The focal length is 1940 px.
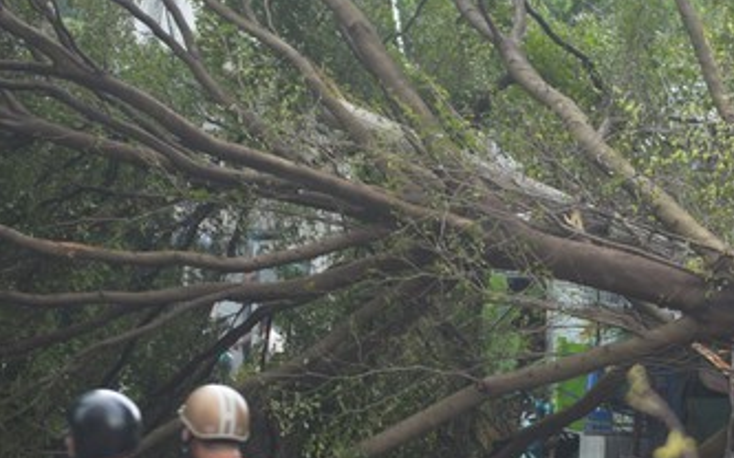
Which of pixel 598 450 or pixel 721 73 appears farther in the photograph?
pixel 598 450

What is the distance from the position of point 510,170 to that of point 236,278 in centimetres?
278

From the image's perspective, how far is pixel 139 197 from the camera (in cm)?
1296

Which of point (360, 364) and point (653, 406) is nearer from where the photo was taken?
point (653, 406)

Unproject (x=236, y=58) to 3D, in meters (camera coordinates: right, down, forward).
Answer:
(-0.87, -1.15, 13.10)

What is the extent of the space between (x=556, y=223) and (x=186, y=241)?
3.54 m

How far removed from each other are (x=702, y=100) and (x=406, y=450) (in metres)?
2.92

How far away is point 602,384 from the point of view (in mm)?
12009

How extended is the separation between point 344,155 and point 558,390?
4.14 m

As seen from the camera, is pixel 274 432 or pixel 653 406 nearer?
pixel 653 406

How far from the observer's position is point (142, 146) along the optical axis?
12.0m

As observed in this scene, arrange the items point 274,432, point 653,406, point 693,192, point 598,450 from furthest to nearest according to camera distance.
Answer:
point 598,450, point 274,432, point 693,192, point 653,406

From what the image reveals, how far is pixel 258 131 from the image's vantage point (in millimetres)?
11542

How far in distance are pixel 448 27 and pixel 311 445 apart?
3.65 metres

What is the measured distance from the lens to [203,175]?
11671 mm

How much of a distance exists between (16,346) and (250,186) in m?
2.08

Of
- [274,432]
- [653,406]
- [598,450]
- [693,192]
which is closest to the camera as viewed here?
[653,406]

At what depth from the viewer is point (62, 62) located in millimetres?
11951

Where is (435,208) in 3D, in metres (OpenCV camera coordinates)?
(0.38, -0.12, 10.81)

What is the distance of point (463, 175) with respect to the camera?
1103 centimetres

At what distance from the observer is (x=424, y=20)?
46.3 ft

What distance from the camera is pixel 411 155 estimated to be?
11260 mm

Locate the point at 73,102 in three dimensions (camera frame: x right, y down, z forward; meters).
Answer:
(-1.81, -0.79, 12.10)
